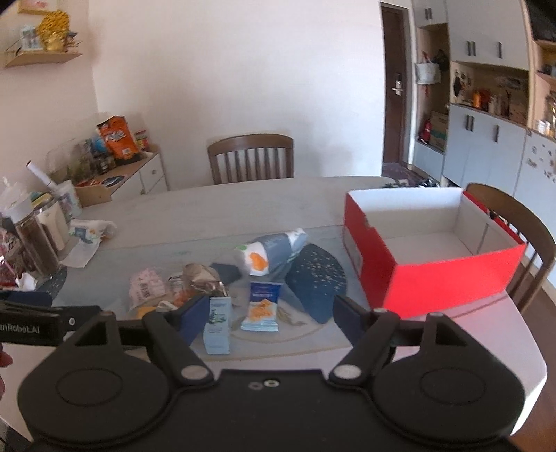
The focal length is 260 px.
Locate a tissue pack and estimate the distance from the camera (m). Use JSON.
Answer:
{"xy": [269, 256], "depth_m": 0.396}

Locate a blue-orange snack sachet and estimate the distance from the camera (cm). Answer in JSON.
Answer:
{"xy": [261, 311], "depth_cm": 35.4}

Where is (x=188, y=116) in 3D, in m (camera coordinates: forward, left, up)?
(1.234, 0.456, 0.653)

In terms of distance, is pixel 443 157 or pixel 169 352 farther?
pixel 443 157

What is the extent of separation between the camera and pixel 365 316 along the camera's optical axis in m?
0.10

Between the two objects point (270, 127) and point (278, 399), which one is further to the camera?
point (270, 127)

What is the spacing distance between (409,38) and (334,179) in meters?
2.92

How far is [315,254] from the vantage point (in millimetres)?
478

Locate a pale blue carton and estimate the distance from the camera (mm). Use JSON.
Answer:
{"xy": [217, 325], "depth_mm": 315}

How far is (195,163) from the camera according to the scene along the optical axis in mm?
1390

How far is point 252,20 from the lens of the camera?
96.7cm

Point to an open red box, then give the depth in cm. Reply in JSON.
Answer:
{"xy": [427, 250], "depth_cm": 44.9}

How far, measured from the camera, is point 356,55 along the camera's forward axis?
1.09 m

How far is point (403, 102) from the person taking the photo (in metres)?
2.64

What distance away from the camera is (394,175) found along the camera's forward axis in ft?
9.12

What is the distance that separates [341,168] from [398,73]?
7.262ft

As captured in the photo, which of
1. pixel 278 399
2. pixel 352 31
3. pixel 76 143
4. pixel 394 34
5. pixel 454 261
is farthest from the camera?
pixel 394 34

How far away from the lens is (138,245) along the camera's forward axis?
0.55m

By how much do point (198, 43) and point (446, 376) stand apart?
4.837ft

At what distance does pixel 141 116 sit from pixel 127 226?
91.7 cm

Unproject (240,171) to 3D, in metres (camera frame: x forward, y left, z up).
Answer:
(1.406, 0.182, 0.367)
